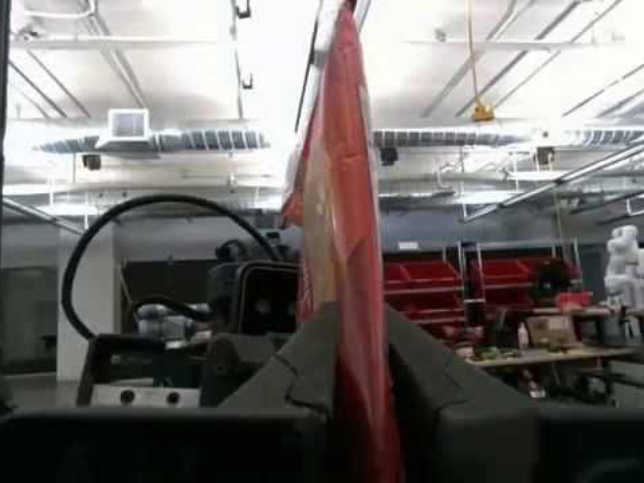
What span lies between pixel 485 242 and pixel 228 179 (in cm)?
296.9

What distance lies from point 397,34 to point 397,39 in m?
0.052

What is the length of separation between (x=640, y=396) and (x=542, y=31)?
2.845 metres

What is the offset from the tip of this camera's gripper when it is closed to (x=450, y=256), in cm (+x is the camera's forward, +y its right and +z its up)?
(477.4, 141.7, -15.3)

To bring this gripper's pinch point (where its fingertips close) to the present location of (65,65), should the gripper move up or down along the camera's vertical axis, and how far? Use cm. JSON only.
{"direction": "up", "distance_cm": 144.1}

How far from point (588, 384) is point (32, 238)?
5.698 m

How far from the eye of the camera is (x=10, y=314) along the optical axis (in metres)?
4.538

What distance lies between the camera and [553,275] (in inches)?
164.39

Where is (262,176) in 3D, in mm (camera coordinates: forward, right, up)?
(4806, -669, 724)

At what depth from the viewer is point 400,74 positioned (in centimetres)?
376.7

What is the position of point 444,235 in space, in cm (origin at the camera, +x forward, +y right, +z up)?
(498.1, 139.1, 6.9)

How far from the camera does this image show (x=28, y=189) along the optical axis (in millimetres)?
4501

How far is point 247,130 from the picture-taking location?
4033 mm

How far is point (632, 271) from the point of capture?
3049mm

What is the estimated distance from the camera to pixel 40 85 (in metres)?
3.593

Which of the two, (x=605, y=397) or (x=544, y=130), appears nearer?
(x=605, y=397)

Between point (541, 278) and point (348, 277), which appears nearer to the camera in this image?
point (348, 277)

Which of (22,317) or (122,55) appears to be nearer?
(122,55)

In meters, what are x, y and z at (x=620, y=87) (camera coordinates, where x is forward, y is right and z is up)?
(4.092, 2.766, 1.426)

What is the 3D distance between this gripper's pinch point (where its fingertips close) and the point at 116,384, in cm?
14.1

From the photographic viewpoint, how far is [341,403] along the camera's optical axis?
0.079m

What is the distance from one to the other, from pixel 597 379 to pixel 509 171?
2.441m

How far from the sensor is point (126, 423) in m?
0.034

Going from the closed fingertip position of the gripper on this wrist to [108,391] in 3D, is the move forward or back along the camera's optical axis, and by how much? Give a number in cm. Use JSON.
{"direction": "forward", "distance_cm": 7.9}

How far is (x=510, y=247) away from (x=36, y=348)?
17.432 ft

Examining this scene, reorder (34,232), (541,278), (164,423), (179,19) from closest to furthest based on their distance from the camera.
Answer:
(164,423)
(179,19)
(541,278)
(34,232)

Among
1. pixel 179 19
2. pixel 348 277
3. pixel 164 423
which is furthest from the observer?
pixel 179 19
